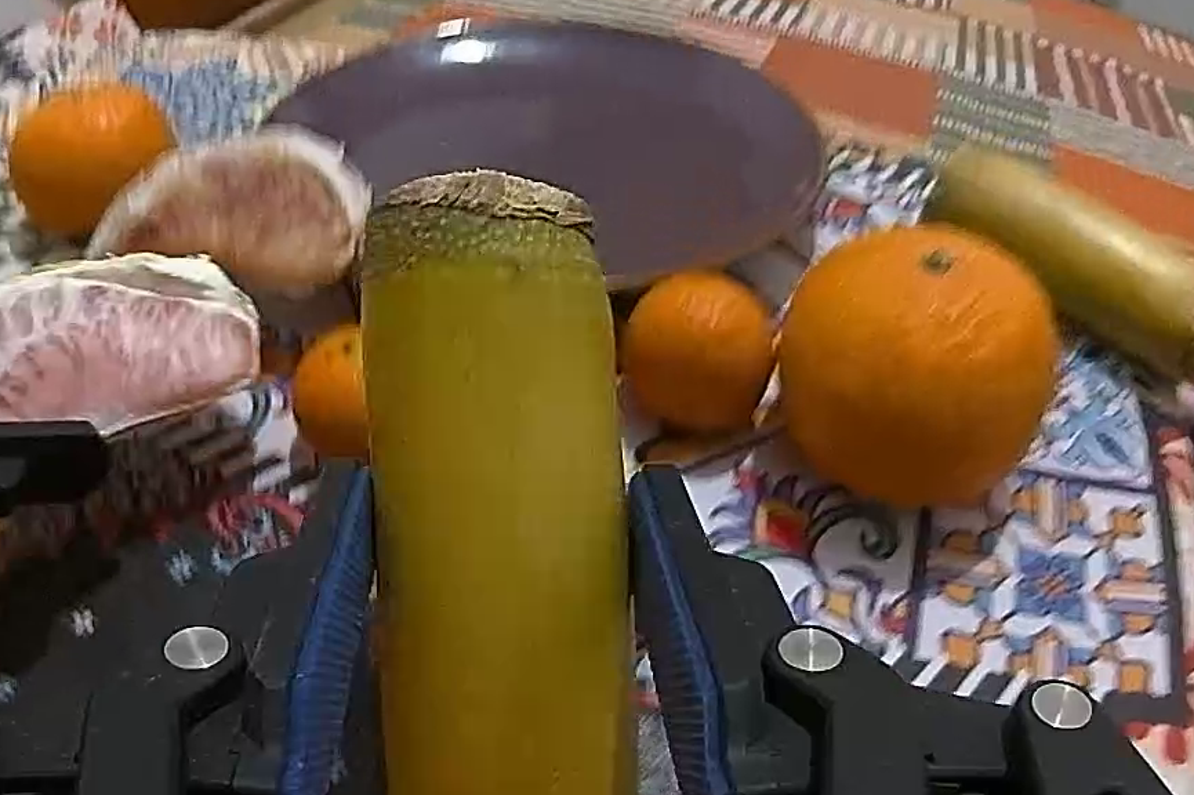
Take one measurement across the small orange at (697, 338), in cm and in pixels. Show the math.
True size ≈ 3.7 cm
Endpoints: (690, 431), (703, 272)
Apparent size = √((703 - 690)² + (431 - 272)²) = 160 px
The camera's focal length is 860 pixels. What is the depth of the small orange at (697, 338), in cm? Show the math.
Distance from the camera = focal length · true size / apparent size = 860 · 3.7 / 160 = 19.9 cm
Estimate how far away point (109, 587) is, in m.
0.168
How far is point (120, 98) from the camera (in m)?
0.277
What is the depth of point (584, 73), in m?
0.337
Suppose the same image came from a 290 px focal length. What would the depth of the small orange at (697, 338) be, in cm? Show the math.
Distance from the camera = focal length · true size / apparent size = 290 · 3.7 / 160 = 6.7 cm
